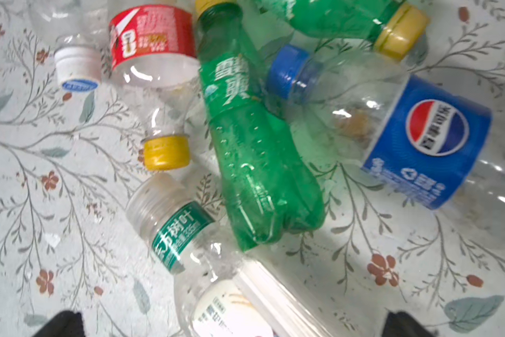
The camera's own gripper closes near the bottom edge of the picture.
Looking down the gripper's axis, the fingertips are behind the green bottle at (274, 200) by 8.2 cm.
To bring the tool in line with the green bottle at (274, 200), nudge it right.
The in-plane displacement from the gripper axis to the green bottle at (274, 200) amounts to 2.2 cm right and 2.2 cm down.
